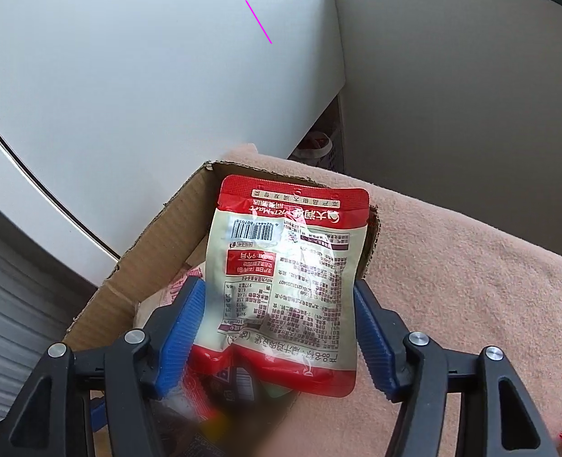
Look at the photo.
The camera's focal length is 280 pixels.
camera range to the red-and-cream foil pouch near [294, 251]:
122 mm
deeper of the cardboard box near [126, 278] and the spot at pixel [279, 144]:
the spot at pixel [279, 144]
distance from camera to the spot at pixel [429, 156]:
659 mm
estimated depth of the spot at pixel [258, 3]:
300 mm
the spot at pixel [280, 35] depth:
367 mm
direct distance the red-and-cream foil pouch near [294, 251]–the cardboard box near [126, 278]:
168 mm
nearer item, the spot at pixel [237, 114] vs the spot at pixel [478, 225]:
the spot at pixel [478, 225]
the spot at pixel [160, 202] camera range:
303 mm
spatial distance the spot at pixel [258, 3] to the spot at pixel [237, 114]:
172 mm
